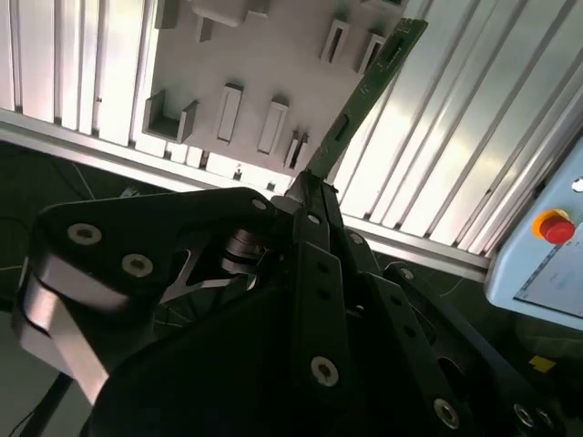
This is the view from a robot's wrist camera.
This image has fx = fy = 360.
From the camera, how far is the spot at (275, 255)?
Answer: 0.117 metres
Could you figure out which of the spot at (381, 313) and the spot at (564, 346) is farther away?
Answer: the spot at (564, 346)
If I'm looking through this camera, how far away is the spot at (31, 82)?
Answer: 0.364 metres
